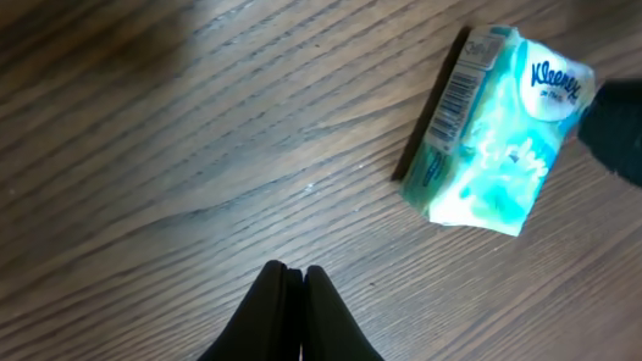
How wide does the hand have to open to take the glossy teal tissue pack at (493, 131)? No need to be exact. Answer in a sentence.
Side to side, the width of the glossy teal tissue pack at (493, 131) is about 6 centimetres.

